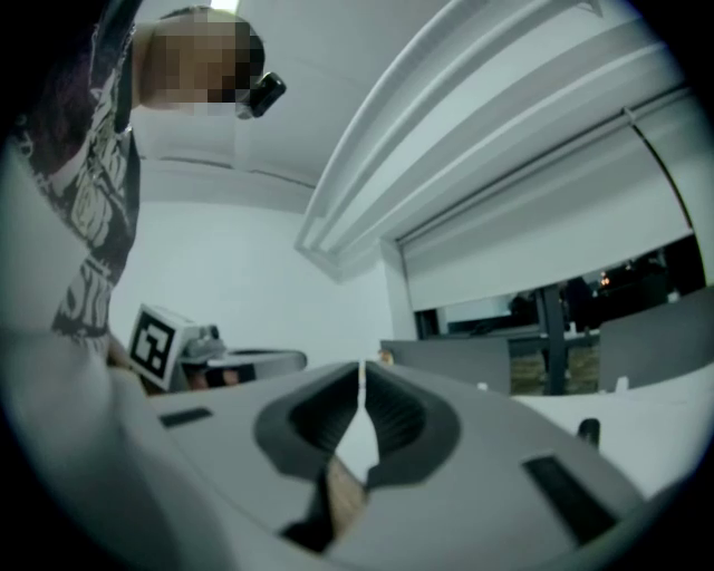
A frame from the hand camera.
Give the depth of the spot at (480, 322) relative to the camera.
38.0 in
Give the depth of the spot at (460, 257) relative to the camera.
37.9 in
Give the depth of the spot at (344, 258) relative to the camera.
73.5 in
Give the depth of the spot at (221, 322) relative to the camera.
47.9 in
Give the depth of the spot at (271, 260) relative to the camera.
63.1 in
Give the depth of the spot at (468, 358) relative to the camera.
24.8 in
